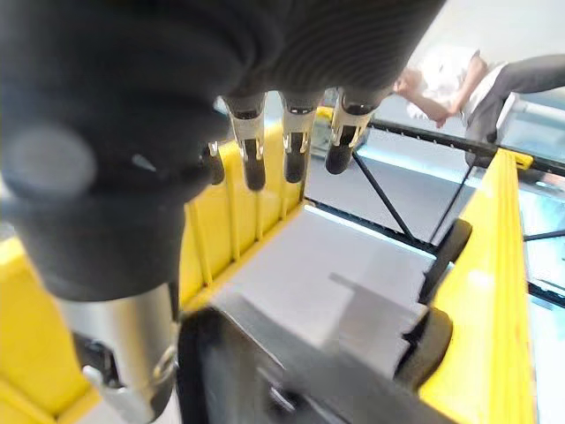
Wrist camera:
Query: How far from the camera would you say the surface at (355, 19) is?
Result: The image puts the surface at (355, 19) at a depth of 6.1 cm.
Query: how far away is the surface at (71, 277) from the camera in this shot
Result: The surface at (71, 277) appears at a camera distance of 6.1 cm.
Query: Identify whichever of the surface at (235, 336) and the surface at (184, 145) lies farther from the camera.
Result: Comparing the surface at (184, 145) and the surface at (235, 336), the more distant object is the surface at (235, 336).
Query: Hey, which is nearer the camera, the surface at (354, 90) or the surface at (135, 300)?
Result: Depth-wise, of the surface at (354, 90) and the surface at (135, 300), the nearer is the surface at (135, 300).
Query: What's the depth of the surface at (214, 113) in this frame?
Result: Relative to the camera, the surface at (214, 113) sits at a depth of 6.4 cm.
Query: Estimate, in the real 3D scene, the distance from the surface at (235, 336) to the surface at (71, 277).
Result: The direct distance between the surface at (235, 336) and the surface at (71, 277) works out to 11.4 cm.
